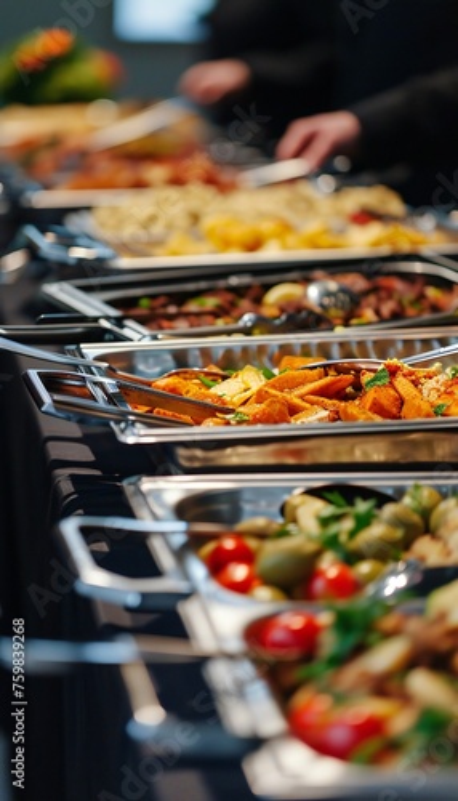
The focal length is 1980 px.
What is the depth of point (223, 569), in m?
0.851
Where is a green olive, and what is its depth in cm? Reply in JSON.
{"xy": [285, 561], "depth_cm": 84.0}
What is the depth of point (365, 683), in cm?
73.5
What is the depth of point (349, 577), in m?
0.828
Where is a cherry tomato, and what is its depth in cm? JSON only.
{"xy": [335, 726], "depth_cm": 71.7}
